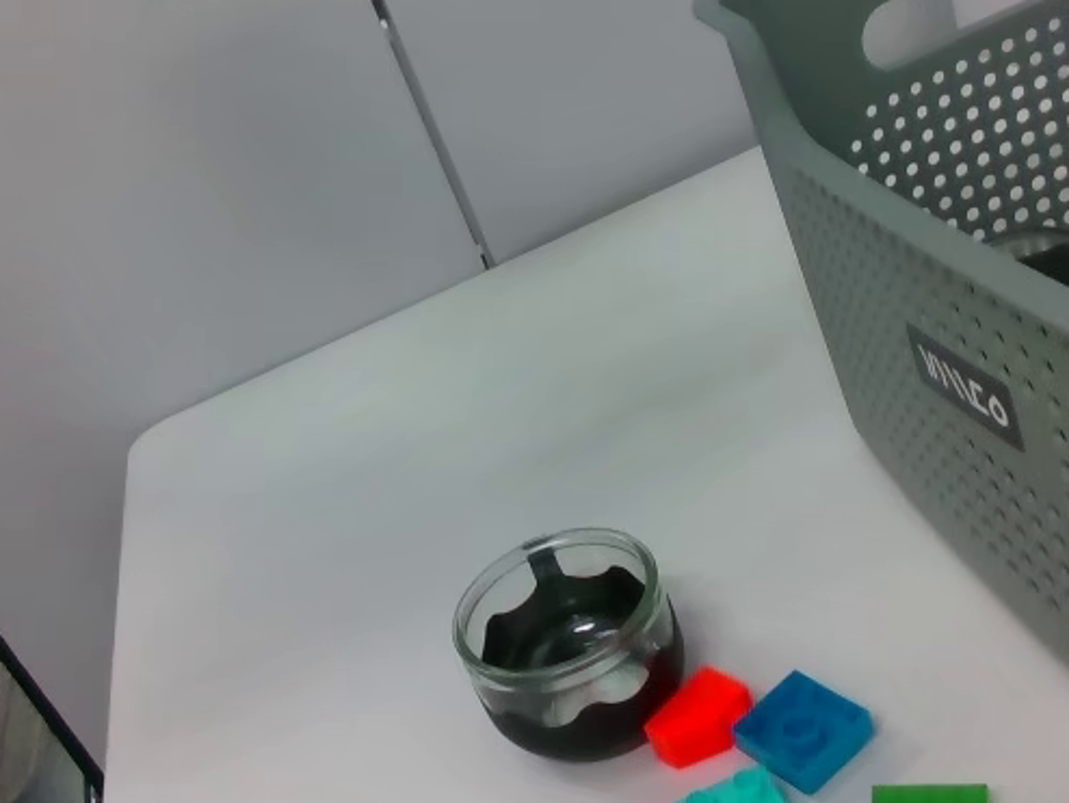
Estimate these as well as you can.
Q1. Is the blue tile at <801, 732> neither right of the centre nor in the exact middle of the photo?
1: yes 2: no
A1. 2

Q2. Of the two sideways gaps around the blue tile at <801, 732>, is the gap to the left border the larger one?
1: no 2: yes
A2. 2

